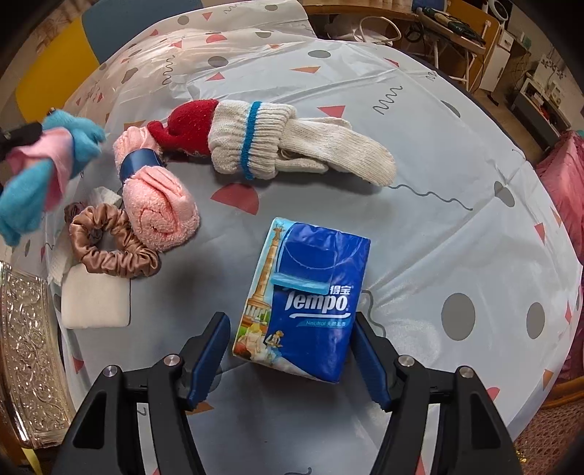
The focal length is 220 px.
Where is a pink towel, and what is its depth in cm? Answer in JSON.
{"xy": [161, 208], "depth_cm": 11.3}
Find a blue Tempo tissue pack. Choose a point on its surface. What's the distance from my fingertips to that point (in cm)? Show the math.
Where the fingertips would meet: at (288, 317), depth ≈ 12.9 cm
Blue Tempo tissue pack: at (303, 297), depth ≈ 10.1 cm
Forward = object depth - fingertip depth = 10.1 - 12.9 = -2.8 cm
Right of the fingertips ≈ 0.6 cm
Down from the fingertips ≈ -1.7 cm
Distance = sqrt(forward^2 + right^2 + down^2) = sqrt((-2.8)^2 + 0.6^2 + (-1.7)^2) = 3.3 cm
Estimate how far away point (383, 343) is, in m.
0.085
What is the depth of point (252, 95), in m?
0.189
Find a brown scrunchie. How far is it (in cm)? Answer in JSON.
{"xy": [137, 259], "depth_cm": 12.5}
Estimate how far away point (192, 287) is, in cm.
13.7
